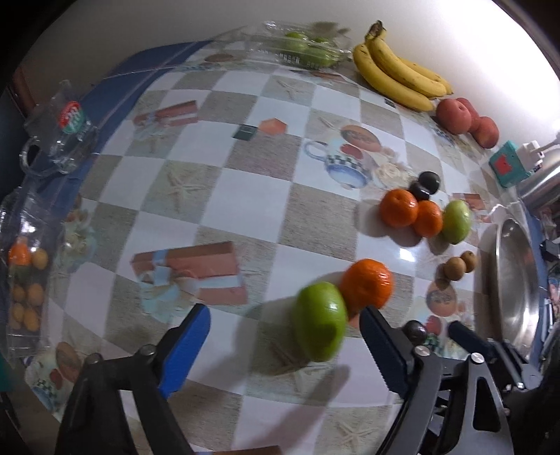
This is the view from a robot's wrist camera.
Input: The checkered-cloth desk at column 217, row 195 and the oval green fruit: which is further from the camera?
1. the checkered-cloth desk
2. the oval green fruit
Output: 1.
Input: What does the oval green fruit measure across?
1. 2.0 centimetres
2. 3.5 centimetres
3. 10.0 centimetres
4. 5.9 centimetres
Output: 2.
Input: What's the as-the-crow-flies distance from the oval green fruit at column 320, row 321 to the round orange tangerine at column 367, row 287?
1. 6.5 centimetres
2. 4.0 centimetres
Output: 2.
